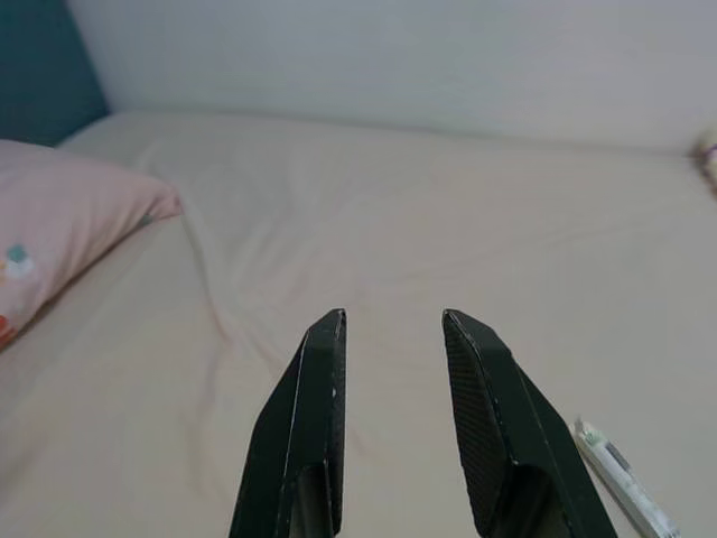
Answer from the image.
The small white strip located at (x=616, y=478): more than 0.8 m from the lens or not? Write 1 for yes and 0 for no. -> 0
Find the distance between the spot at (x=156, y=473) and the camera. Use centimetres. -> It's roughly 41 cm from the lens.
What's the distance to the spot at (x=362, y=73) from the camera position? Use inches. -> About 35 in.
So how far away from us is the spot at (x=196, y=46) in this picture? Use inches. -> I'd say 36 in.
